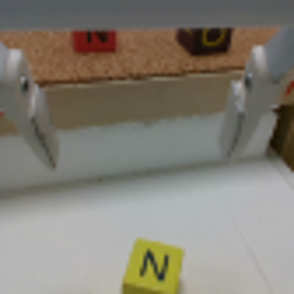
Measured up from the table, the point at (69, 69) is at 109 mm.
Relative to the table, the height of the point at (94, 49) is 112 mm.
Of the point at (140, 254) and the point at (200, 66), the point at (140, 254) is lower.
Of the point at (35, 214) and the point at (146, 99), the point at (146, 99) is higher.
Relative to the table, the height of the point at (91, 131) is 52 mm.
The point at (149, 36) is 110 mm above the table.
